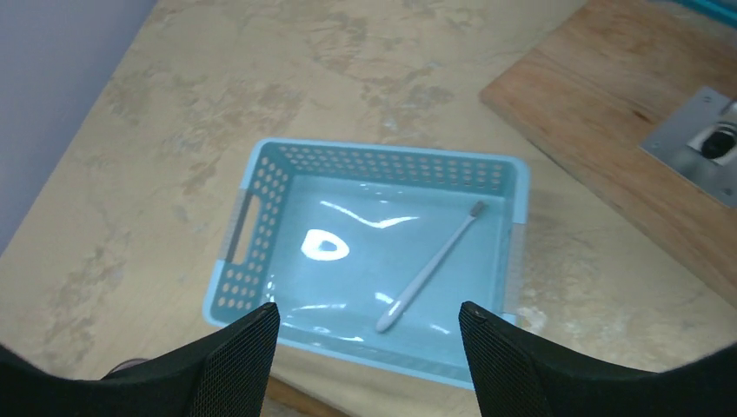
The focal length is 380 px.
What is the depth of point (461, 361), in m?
0.383
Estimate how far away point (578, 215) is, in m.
0.403
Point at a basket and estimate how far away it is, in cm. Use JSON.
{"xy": [364, 204], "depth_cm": 46.5}
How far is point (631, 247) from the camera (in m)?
0.381
